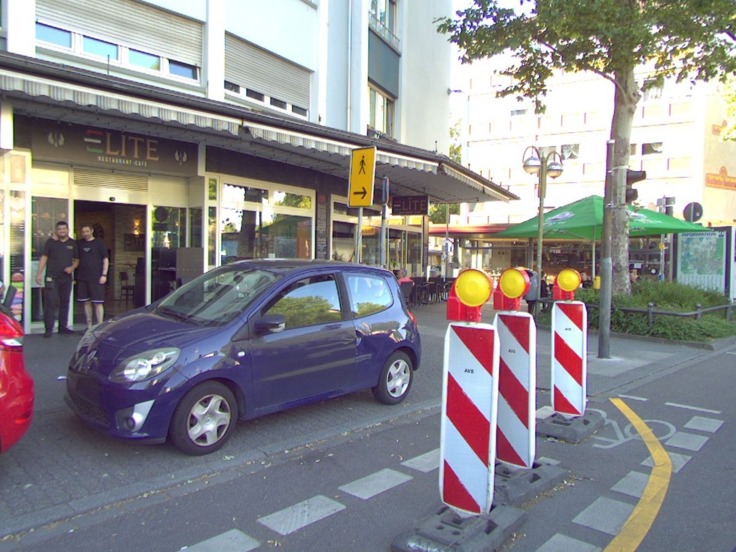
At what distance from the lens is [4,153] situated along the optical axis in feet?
26.2

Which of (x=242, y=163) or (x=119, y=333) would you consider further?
(x=242, y=163)

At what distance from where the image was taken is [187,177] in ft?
36.2

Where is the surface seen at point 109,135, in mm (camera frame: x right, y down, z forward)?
(-4485, -2352, 9149)

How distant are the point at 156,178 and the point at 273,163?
2.71m

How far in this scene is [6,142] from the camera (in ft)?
22.4

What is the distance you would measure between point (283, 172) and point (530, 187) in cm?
2474

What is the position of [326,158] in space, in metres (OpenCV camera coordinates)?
(-0.98, -2.59, 12.54)

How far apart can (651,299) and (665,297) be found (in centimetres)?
26

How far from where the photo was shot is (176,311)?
473 centimetres

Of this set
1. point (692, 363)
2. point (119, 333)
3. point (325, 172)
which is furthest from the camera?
point (325, 172)

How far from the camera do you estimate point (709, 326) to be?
1108 centimetres

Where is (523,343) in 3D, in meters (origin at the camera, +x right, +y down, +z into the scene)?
(2.74, 1.15, 10.15)

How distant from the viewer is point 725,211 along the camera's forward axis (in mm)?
31771

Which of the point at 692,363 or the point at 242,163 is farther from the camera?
the point at 242,163

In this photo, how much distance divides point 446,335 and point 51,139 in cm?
762

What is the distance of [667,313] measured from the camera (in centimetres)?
1123

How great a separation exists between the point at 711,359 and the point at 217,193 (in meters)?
8.92

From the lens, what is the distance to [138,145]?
9563mm

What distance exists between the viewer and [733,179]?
3229 centimetres

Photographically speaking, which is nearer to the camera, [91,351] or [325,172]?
[91,351]

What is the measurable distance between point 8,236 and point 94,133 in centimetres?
218

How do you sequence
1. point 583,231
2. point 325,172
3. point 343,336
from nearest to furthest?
point 343,336
point 325,172
point 583,231
